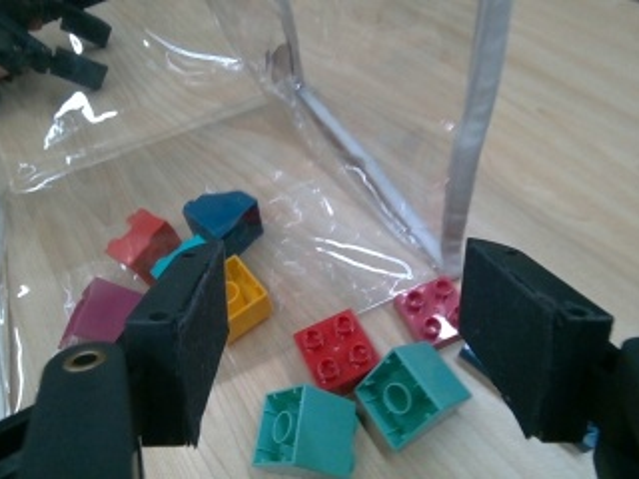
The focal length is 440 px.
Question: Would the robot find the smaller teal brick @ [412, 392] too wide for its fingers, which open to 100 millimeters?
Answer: no

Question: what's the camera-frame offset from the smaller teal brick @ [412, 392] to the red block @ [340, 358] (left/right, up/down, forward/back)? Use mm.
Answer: 29 millimeters left, 10 millimeters up, 16 millimeters forward

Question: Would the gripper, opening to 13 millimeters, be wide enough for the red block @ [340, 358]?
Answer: no

